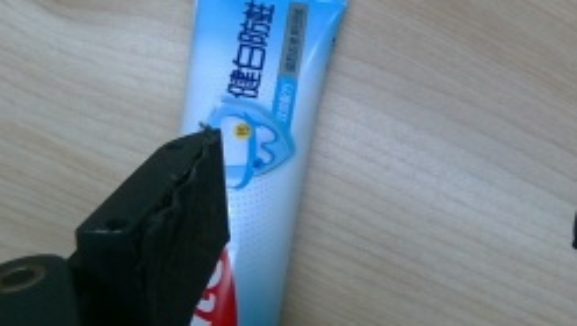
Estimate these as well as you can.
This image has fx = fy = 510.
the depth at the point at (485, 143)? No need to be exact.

approx. 19cm

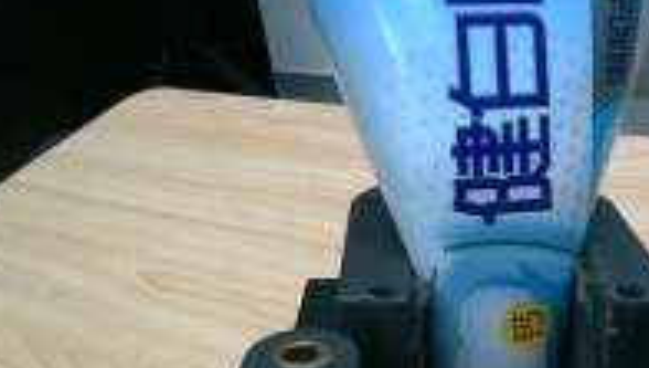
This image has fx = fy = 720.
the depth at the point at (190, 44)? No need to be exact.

approx. 158cm

